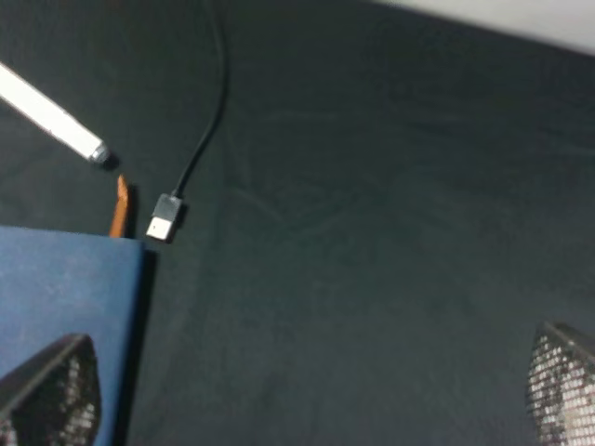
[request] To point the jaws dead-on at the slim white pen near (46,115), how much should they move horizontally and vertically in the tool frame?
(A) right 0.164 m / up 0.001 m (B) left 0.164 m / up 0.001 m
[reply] B
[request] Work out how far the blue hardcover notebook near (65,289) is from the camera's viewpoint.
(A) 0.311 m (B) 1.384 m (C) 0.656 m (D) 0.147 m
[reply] A
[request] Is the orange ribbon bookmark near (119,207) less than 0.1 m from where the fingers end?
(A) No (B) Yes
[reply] A
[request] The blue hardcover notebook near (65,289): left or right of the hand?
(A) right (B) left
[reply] B
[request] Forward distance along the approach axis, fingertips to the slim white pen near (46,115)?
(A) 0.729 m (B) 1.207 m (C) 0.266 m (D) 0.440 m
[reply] C
